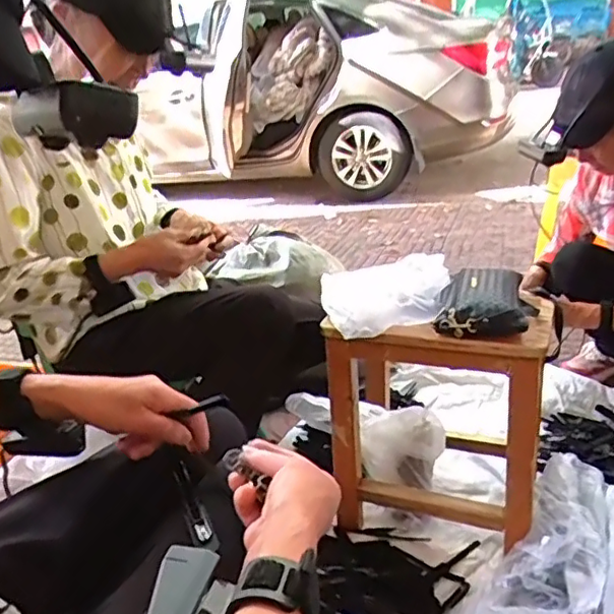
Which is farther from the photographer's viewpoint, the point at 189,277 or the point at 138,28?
the point at 189,277

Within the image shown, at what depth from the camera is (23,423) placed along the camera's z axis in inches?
20.69

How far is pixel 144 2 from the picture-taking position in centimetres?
84.5

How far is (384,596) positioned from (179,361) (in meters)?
0.581

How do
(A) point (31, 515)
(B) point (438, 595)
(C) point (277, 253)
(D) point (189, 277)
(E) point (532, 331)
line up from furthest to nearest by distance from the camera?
(C) point (277, 253), (D) point (189, 277), (B) point (438, 595), (E) point (532, 331), (A) point (31, 515)

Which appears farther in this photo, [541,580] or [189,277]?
[189,277]

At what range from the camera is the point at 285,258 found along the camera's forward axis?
141.7 centimetres

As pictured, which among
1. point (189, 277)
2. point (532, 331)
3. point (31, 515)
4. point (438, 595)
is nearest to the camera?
point (31, 515)

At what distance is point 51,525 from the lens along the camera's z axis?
505mm

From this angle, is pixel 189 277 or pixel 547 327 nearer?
pixel 547 327

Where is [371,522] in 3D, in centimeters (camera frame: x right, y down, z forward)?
(11.2, 37.2, 104.6)

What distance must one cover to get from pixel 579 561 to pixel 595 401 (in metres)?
0.536

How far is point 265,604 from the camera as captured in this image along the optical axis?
0.981 feet

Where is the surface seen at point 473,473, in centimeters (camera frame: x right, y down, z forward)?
(30.9, 30.9, 112.7)

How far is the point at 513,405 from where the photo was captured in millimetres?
841

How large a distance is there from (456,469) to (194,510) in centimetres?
74.3

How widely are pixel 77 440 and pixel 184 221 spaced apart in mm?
627

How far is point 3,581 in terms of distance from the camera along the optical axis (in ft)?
1.510

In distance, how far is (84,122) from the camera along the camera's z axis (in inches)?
13.78

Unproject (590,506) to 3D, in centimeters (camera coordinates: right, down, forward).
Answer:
(41.0, 28.9, 87.6)

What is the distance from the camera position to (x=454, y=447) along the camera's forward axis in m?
1.105

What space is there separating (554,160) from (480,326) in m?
0.443

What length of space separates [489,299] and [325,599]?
0.498 m
